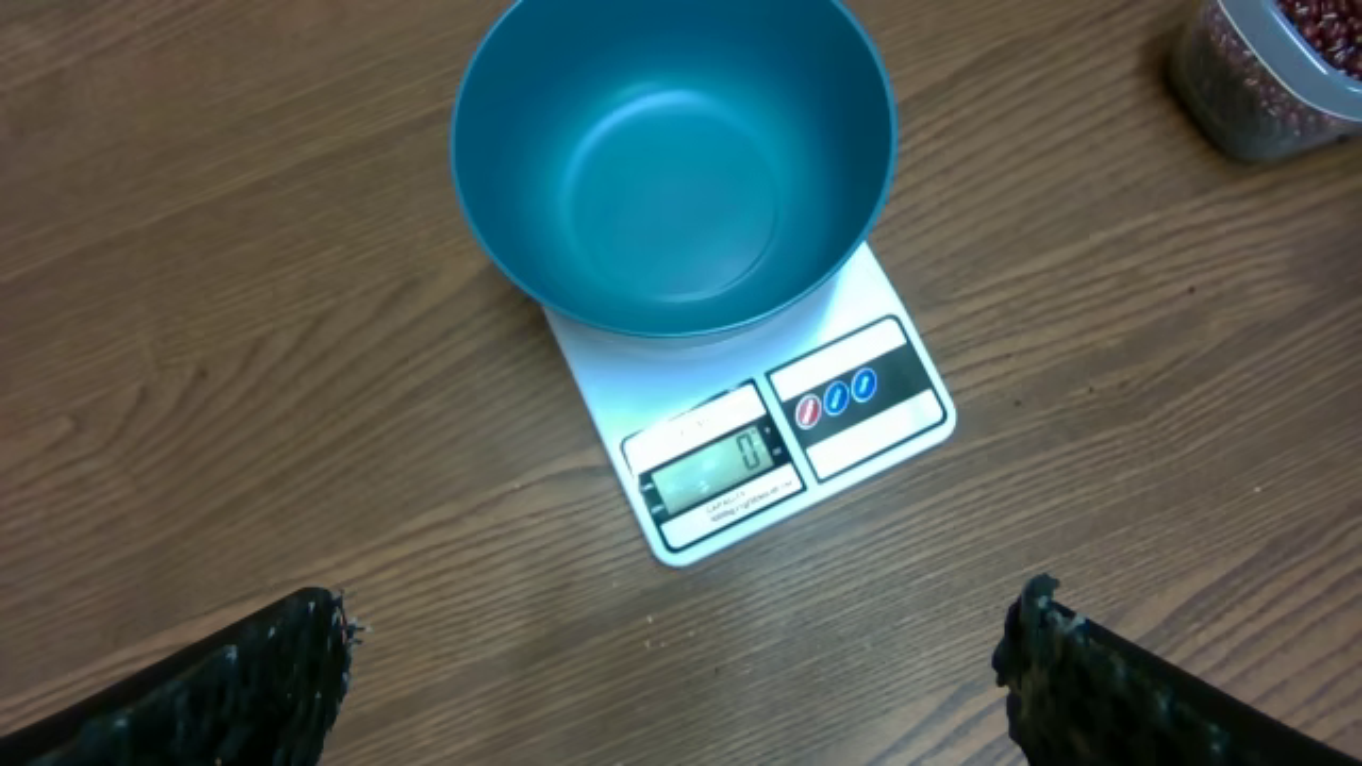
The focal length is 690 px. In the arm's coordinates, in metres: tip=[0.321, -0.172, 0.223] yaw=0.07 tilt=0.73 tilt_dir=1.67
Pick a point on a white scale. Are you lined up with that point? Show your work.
White scale: pixel (754, 418)
Where the gripper would land, going straight down: (692, 594)
Offset right in the picture ≈ 0.027 m
Offset up in the picture ≈ 0.077 m
Picture right, in the arm's axes = (cos(yaw), sin(yaw)) = (cos(0.07), sin(0.07)) = (0.998, 0.070)
Picture up, in the arm's axes = (-sin(yaw), cos(yaw)) = (-0.070, 0.998)
Move = offset right × picture right + offset up × picture up = 0.027 × (0.998, 0.070) + 0.077 × (-0.070, 0.998) = (0.022, 0.079) m
New position = tip + move = (0.321, -0.172) + (0.022, 0.079) = (0.343, -0.093) m
Length of the move = √(0.022² + 0.079²) = 0.082 m
Lined up (within 0.02 m)? 0.082 ≥ 0.02, so no
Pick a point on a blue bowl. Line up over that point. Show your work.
Blue bowl: pixel (673, 145)
Where the gripper would land, going straight down: (692, 594)
Offset right in the picture ≈ -0.010 m
Offset up in the picture ≈ 0.202 m
Picture right, in the arm's axes = (cos(yaw), sin(yaw)) = (cos(0.07), sin(0.07)) = (0.998, 0.070)
Picture up, in the arm's axes = (-sin(yaw), cos(yaw)) = (-0.070, 0.998)
Move = offset right × picture right + offset up × picture up = -0.010 × (0.998, 0.070) + 0.202 × (-0.070, 0.998) = (-0.024, 0.201) m
New position = tip + move = (0.321, -0.172) + (-0.024, 0.201) = (0.297, 0.029) m
Length of the move = √((-0.024)² + 0.201²) = 0.202 m
Already lined up (within 0.02 m)? 0.202 ≥ 0.02, so no
